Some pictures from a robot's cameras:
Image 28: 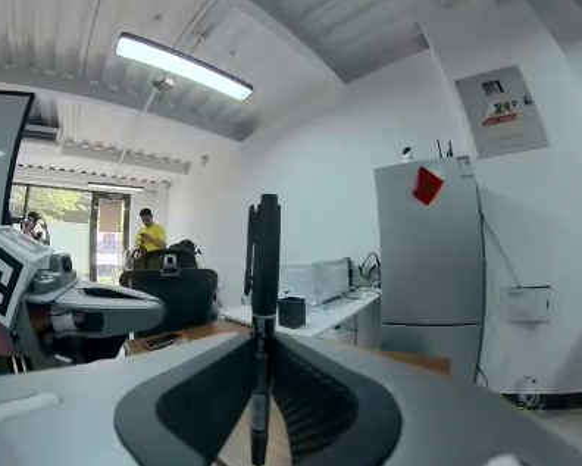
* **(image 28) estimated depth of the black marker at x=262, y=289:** 0.10 metres.
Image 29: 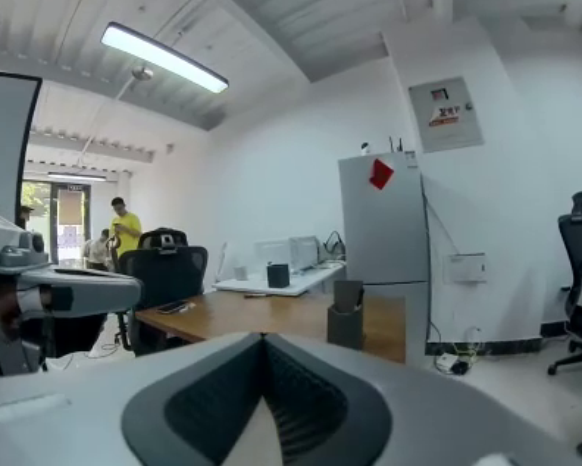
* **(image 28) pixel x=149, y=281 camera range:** 0.96 metres.
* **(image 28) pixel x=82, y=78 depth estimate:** 1.44 metres.
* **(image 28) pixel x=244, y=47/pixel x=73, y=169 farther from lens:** Pixel x=73, y=169.
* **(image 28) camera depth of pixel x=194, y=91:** 2.15 metres.
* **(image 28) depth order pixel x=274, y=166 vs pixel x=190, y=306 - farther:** Pixel x=274, y=166.
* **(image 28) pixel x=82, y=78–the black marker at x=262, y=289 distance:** 3.04 metres.
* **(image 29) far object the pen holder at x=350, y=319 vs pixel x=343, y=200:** Pixel x=343, y=200.
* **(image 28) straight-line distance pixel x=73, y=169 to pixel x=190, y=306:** 5.03 metres.
